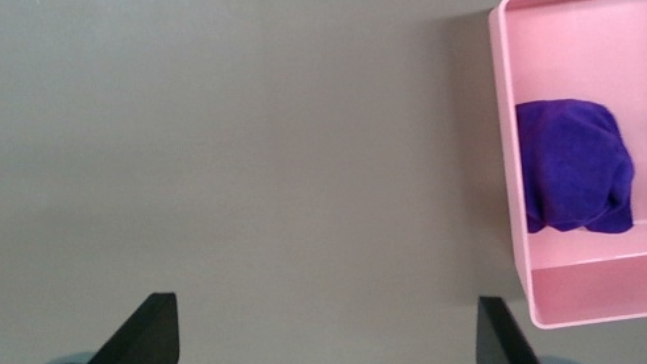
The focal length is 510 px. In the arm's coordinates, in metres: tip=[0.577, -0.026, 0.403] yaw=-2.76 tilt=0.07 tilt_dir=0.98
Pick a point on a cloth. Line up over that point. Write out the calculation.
Cloth: at (573, 165)
Going straight down, the gripper lands at: (373, 120)
Offset right in the image: about 0.204 m
Offset up in the image: about -0.041 m
Image right, in the arm's axes = (cos(yaw), sin(yaw)) = (cos(-2.76), sin(-2.76)) = (-0.928, -0.372)
Image up, in the arm's axes = (-sin(yaw), cos(yaw)) = (0.372, -0.928)
Move = offset right * image right + offset up * image up = 0.204 * (-0.928, -0.372) + (-0.041) * (0.372, -0.928) = (-0.205, -0.038) m
Target = tip + move = (0.577, -0.026) + (-0.205, -0.038) = (0.372, -0.064) m
Distance to move = sqrt((-0.205)^2 + (-0.038)^2) = 0.208 m
Lined up already (within 0.02 m)? 0.208 >= 0.02, so no
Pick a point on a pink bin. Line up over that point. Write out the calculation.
Pink bin: at (515, 199)
Going straight down, the gripper lands at: (373, 120)
Offset right in the image: about 0.141 m
Offset up in the image: about -0.068 m
Image right, in the arm's axes = (cos(yaw), sin(yaw)) = (cos(-2.76), sin(-2.76)) = (-0.928, -0.372)
Image up, in the arm's axes = (-sin(yaw), cos(yaw)) = (0.372, -0.928)
Move = offset right * image right + offset up * image up = 0.141 * (-0.928, -0.372) + (-0.068) * (0.372, -0.928) = (-0.156, 0.011) m
Target = tip + move = (0.577, -0.026) + (-0.156, 0.011) = (0.421, -0.015) m
Distance to move = sqrt((-0.156)^2 + 0.011^2) = 0.156 m
Lined up already (within 0.02 m)? 0.156 >= 0.02, so no
